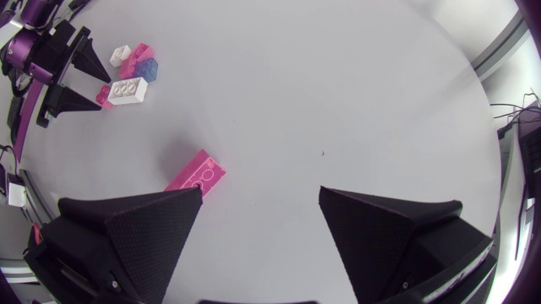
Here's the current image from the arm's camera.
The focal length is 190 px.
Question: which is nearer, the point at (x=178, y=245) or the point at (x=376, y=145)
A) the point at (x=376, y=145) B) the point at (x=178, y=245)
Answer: B)

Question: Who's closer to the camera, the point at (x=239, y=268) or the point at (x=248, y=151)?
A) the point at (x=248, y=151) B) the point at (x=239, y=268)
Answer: B)

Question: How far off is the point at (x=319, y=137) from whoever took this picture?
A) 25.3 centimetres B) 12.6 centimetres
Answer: A)

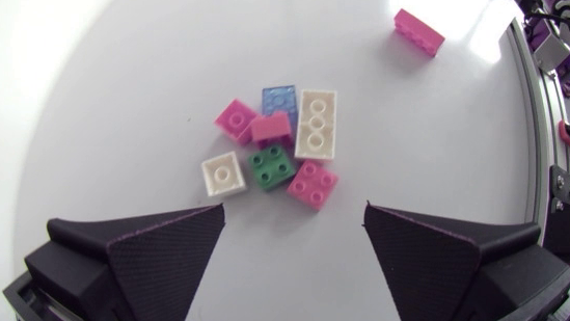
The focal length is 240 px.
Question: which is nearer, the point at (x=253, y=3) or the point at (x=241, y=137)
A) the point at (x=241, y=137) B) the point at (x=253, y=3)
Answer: A)

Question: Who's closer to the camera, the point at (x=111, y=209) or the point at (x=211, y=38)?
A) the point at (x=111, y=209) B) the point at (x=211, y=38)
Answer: A)

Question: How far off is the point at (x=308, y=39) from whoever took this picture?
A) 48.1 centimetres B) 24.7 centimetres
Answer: B)

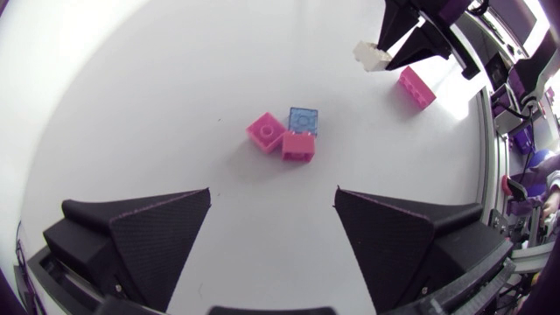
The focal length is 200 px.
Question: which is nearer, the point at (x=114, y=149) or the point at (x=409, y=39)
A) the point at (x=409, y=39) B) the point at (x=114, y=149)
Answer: A)

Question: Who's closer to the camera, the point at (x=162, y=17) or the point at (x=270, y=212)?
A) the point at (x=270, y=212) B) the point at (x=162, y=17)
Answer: A)

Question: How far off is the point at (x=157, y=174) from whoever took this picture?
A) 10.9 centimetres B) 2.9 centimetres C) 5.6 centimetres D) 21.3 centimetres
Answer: D)

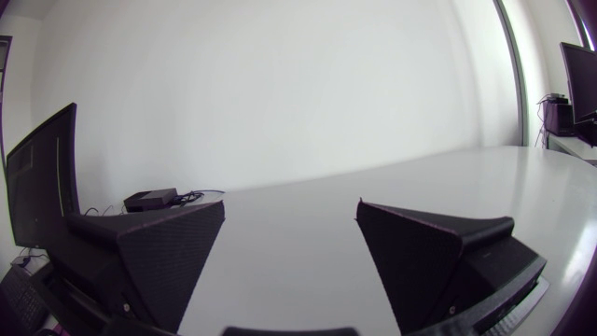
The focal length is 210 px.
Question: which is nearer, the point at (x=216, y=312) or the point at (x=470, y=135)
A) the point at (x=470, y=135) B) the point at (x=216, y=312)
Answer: B)

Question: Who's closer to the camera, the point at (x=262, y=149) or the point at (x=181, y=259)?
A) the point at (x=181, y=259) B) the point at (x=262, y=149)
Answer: A)

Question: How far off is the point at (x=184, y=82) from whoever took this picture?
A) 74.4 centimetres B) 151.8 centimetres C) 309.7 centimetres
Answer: A)

